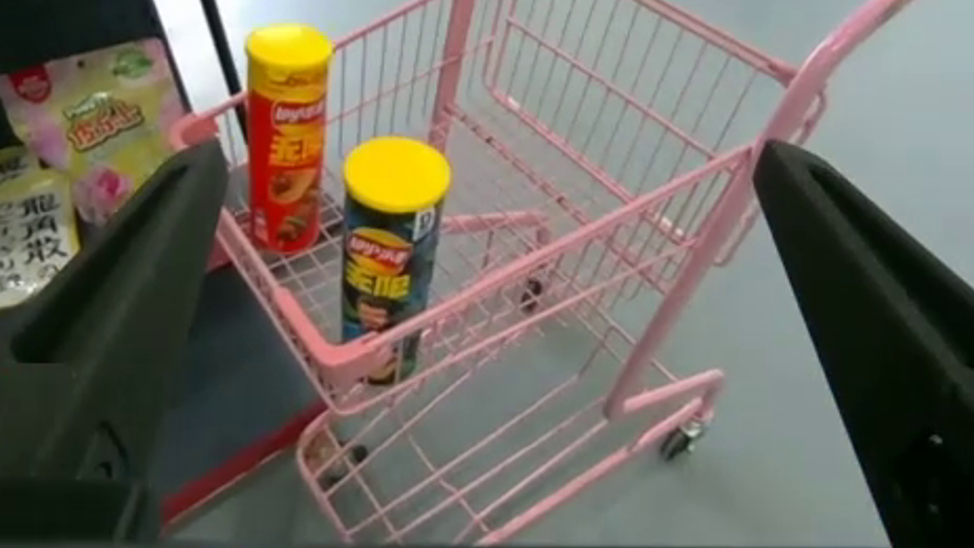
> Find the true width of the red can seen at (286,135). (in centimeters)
Close to 6.2 centimeters.
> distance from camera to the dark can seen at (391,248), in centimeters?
Somewhere near 43.9 centimeters.
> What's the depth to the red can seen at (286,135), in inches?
The camera is 22.3 inches from the red can seen at (286,135).
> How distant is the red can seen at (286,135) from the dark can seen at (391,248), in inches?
The distance is about 7.0 inches.
